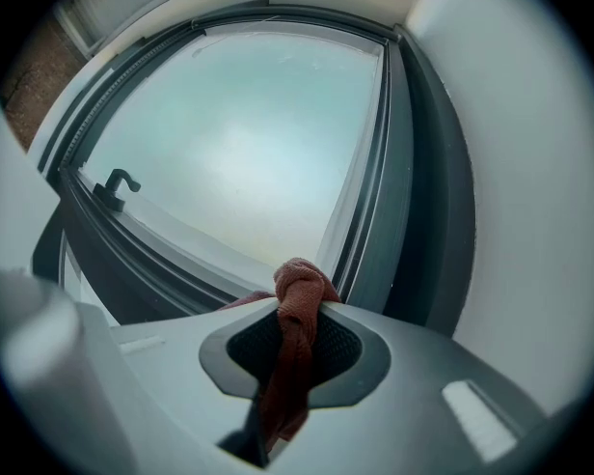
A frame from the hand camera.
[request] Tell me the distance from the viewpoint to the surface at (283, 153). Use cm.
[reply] About 19.0 centimetres.
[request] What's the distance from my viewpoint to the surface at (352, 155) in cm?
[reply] About 19.4 centimetres.
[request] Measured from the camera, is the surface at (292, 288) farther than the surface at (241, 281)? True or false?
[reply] False.
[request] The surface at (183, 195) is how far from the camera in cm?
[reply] About 17.5 centimetres.
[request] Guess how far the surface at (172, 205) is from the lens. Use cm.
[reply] About 17.3 centimetres.
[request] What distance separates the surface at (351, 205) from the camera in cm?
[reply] About 15.9 centimetres.
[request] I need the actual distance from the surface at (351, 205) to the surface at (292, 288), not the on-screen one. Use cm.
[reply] About 11.6 centimetres.
